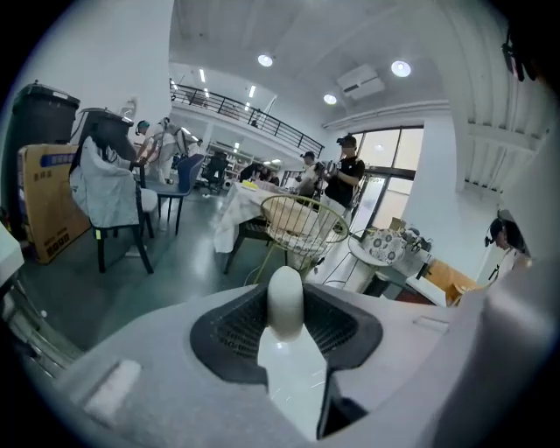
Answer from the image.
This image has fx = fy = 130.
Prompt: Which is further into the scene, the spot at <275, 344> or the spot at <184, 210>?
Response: the spot at <184, 210>

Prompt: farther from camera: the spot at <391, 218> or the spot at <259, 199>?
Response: the spot at <391, 218>

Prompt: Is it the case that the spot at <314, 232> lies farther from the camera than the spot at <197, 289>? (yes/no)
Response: yes

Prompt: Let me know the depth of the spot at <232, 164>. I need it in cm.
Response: 524.7 centimetres

